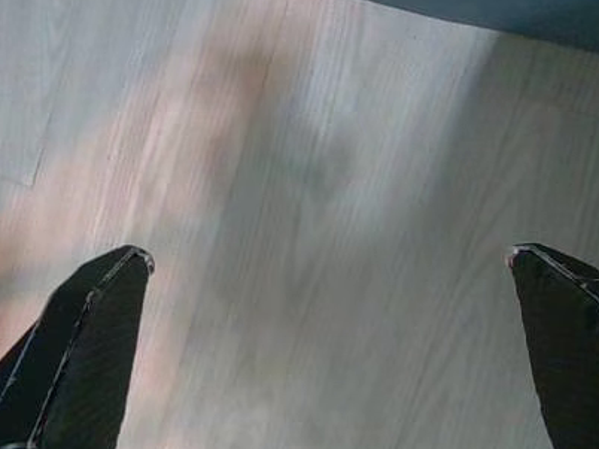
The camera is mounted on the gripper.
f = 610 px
(1) Measured from the camera, is the surface at [60, 260] farther than the surface at [438, 120]? True or false?
Solution: True
(2) In terms of distance to the camera, which is greater: the surface at [534, 287] or the surface at [243, 23]? Use a full sentence.
Solution: When the surface at [534, 287] and the surface at [243, 23] are compared by camera distance, the farther is the surface at [243, 23].
(3) The surface at [438, 120] and the surface at [361, 11]: distance? Give it in centimetres. Use a full sentence.
Solution: The segment joining the surface at [438, 120] and the surface at [361, 11] has a length of 11.1 cm.
(4) Checking: how far is the surface at [361, 11] from my camera right now? Give it in centimetres. Use a full sentence.
Solution: From the lens, the surface at [361, 11] is about 49.8 cm away.
(5) Q: distance between the surface at [243, 23] and the surface at [346, 322]? Give it in centimetres. Use a full sentence.
Solution: The Euclidean distance from the surface at [243, 23] to the surface at [346, 322] measures 27.2 cm.
(6) If I'm looking through this camera, how far away is the surface at [346, 322]? Give it in centimetres. Use a full sentence.
Solution: The distance from the camera to the surface at [346, 322] is 50.9 cm.
(7) Can you measure the surface at [60, 260] to the surface at [534, 287]? Give it in centimetres. Use a full sentence.
Solution: The Euclidean distance from the surface at [60, 260] to the surface at [534, 287] measures 53.8 cm.
